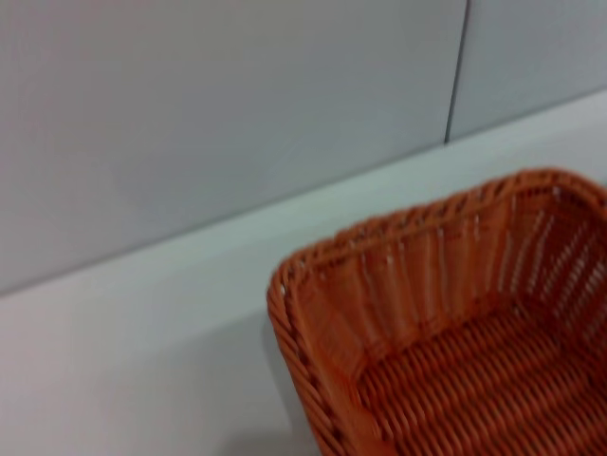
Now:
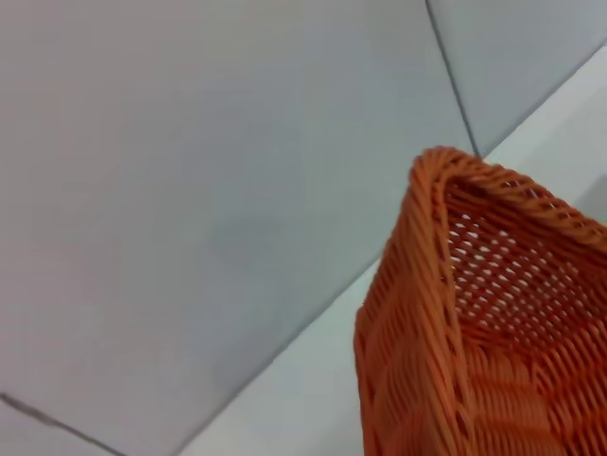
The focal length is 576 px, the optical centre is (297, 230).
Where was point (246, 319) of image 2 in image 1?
[146, 202]
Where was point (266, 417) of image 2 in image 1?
[123, 316]
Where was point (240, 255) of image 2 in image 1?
[170, 124]
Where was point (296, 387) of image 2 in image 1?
[169, 297]
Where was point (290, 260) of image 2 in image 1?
[220, 160]
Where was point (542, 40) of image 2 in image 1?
[554, 60]
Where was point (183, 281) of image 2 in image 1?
[94, 120]
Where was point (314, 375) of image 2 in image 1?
[194, 293]
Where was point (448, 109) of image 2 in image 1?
[442, 81]
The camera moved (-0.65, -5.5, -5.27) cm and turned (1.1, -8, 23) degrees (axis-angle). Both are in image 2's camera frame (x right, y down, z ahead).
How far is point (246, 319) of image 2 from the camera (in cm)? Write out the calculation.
Same point in image 1: (146, 202)
Lens distortion: small
Corrected for the turn = (146, 202) rotated by (-1.1, 8, -23) degrees = (231, 257)
Shift in y = 257 − 319 = -62 px
Pixels from centre = 257 − 230 = 27 px
Depth = (focal length × move down − pixels from centre × move ahead) / shift = (576 × (-5.5) − 27 × (-5.27)) / (-62) = (-3168 − (-142.29)) / (-62) = -3025.71 / (-62) = 48.8 cm
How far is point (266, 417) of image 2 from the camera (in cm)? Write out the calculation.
Same point in image 1: (123, 316)
Lens distortion: small
Corrected for the turn = (123, 316) rotated by (-1.1, 8, -23) degrees = (253, 369)
Shift in y = 369 − 417 = -48 px
Pixels from centre = 369 − 230 = 139 px
Depth = (focal length × move down − pixels from centre × move ahead) / shift = (576 × (-5.5) − 139 × (-5.27)) / (-48) = (-3168 − (-732.53)) / (-48) = -2435.47 / (-48) = 50.7 cm
